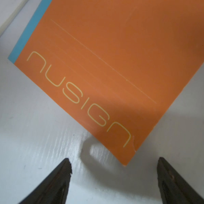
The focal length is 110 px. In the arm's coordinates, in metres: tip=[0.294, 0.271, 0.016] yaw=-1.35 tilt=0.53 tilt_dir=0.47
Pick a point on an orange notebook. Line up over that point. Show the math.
Orange notebook: at (123, 61)
Where the gripper would land: (112, 160)
Offset right in the image ≈ 0.010 m
Offset up in the image ≈ 0.084 m
Image right, in the arm's axes = (cos(yaw), sin(yaw)) = (cos(-1.35), sin(-1.35)) = (0.219, -0.976)
Image up, in the arm's axes = (-sin(yaw), cos(yaw)) = (0.976, 0.219)
Move = offset right × image right + offset up × image up = 0.010 × (0.219, -0.976) + 0.084 × (0.976, 0.219) = (0.084, 0.009) m
Goal = tip + move = (0.294, 0.271) + (0.084, 0.009) = (0.378, 0.280) m
Length of the move = √(0.084² + 0.009²) = 0.084 m
Lined up before moving (within 0.02 m)? 0.084 ≥ 0.02, so no
